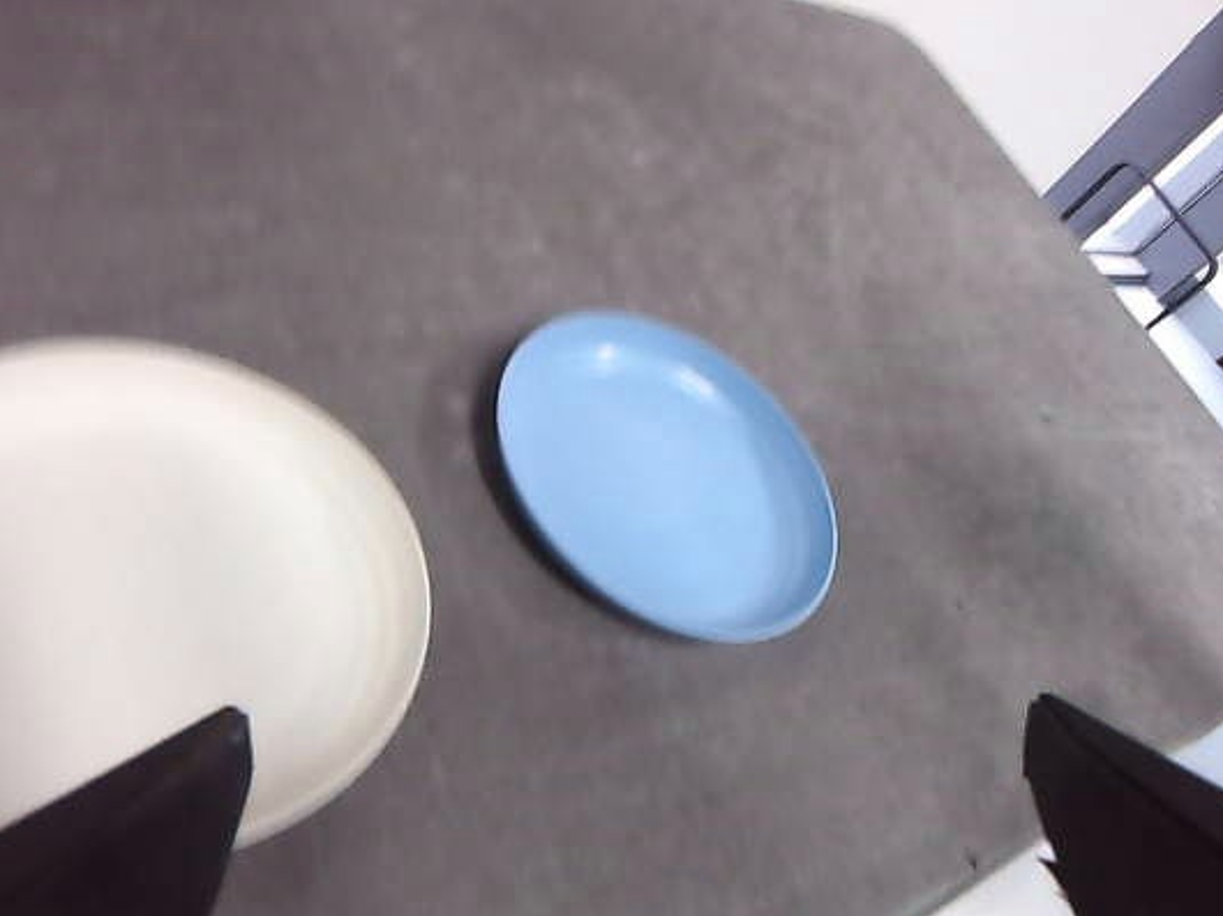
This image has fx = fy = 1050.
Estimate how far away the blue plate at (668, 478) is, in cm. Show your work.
True span ~ 19.8 cm
Edge pixels: (527, 338), (806, 617)
Span in the image = sqrt((806 - 527)**2 + (617 - 338)**2) = 395 px
Depth = focal length * true span / span in the image = 1050 * 19.8 / 395 = 52.6 cm
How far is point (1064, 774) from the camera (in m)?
0.11
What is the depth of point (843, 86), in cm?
99.6
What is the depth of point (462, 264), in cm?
57.5
